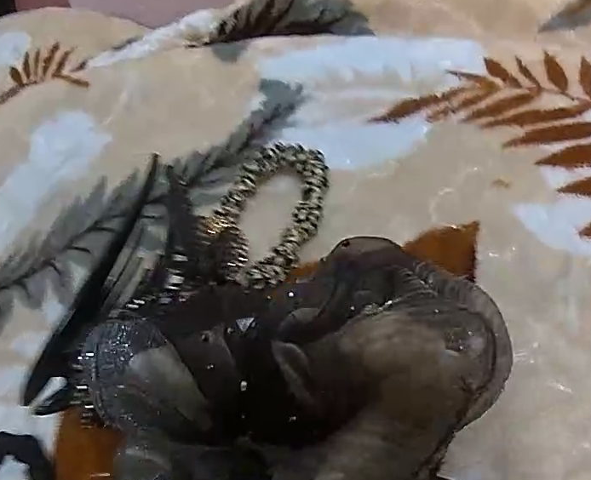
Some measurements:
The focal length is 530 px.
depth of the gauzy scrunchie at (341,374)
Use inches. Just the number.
3.7
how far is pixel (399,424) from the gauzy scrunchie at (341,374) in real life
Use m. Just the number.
0.015
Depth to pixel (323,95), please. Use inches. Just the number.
10.2
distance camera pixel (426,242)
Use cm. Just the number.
18.1
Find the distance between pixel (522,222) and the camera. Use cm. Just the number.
17.5
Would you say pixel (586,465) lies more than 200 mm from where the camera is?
Nope.
